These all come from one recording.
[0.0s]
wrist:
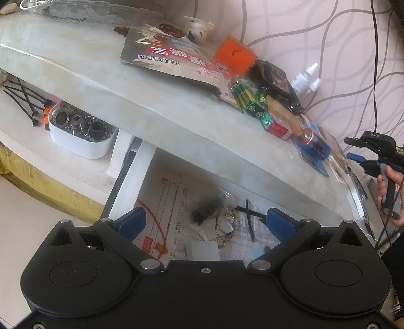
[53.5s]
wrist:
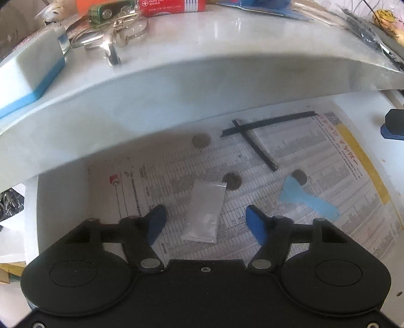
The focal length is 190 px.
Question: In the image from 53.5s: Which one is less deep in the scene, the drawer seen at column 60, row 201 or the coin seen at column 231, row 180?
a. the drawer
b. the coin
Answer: a

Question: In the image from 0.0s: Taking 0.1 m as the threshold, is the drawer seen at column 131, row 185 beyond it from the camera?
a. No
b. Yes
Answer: b

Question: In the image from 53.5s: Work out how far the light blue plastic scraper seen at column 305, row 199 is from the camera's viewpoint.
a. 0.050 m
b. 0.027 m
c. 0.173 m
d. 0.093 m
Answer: c

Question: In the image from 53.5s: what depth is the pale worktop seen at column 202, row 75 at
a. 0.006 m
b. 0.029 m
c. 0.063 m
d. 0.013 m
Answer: c

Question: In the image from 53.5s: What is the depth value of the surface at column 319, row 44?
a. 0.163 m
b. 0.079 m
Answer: b

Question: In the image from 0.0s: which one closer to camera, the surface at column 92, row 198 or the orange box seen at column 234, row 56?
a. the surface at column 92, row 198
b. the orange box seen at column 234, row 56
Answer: a

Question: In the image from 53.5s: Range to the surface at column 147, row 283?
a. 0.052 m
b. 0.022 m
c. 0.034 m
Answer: a

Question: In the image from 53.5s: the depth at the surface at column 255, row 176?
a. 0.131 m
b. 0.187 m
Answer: b

